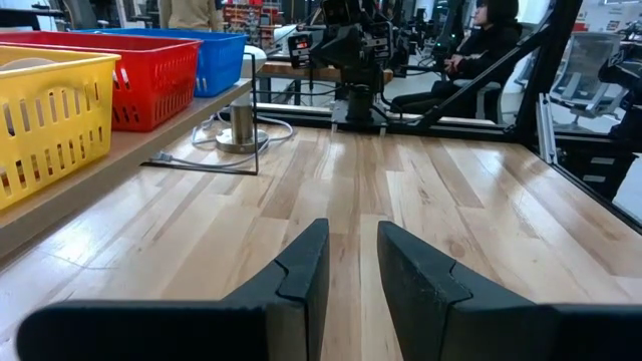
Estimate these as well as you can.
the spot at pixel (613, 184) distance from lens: 76 cm
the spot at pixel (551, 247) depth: 33 cm
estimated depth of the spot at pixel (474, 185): 43 cm
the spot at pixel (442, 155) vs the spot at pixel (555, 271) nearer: The spot at pixel (555, 271)
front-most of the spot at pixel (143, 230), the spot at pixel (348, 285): The spot at pixel (348, 285)
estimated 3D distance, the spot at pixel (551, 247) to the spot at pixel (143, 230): 41 cm
